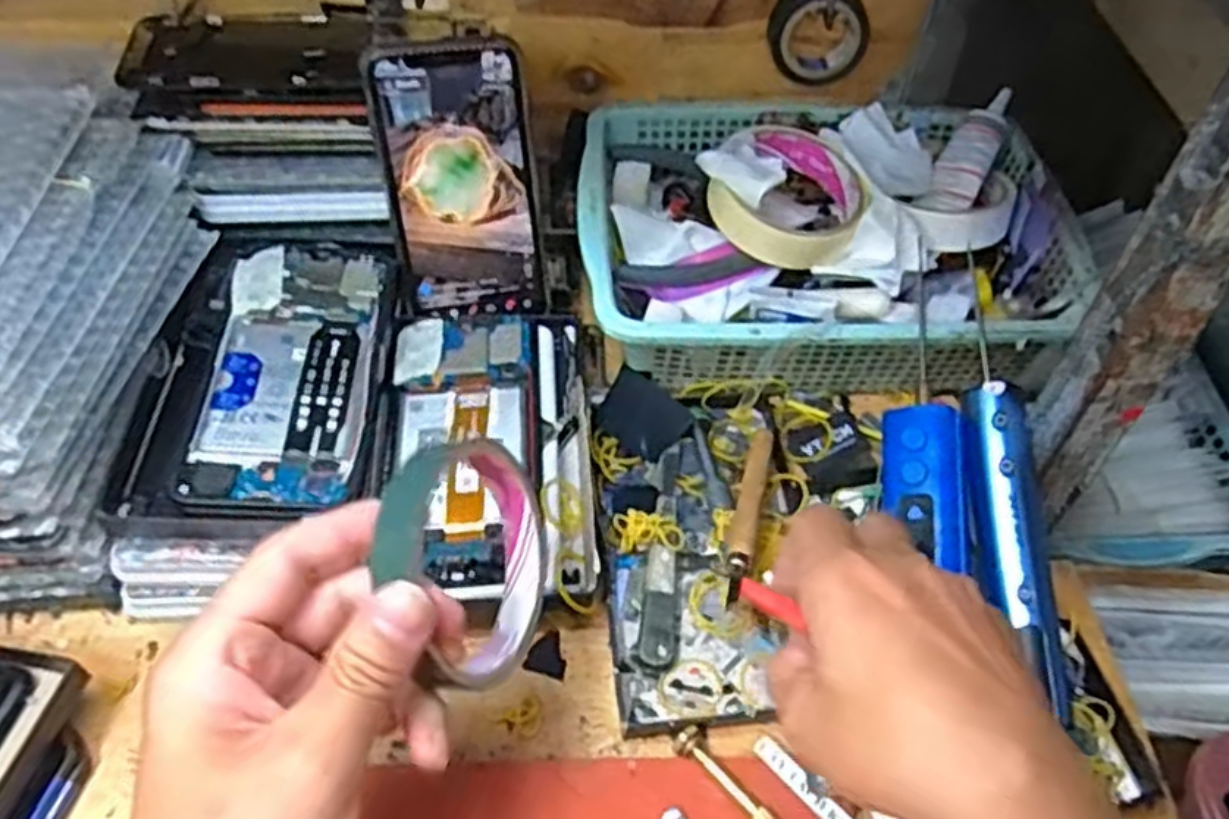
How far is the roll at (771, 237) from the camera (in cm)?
53.1
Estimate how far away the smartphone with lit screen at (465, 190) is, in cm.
48.1
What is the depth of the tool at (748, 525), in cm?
43.7
